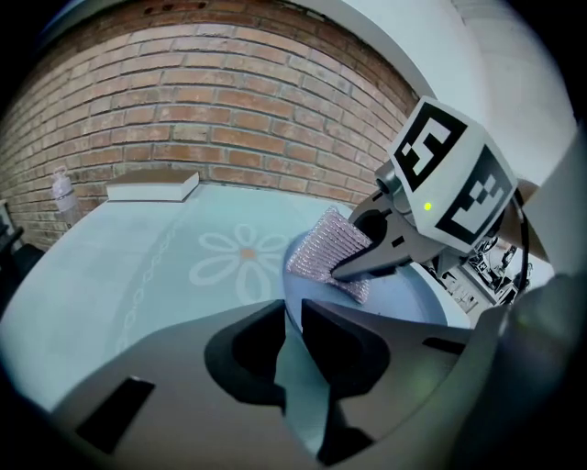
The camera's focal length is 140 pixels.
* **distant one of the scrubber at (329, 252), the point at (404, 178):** scrubber at (329, 252)
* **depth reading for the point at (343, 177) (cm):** 54.8
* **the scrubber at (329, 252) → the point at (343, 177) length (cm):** 50.4
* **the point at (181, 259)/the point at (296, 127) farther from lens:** point at (296, 127)
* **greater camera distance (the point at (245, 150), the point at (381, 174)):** point at (245, 150)
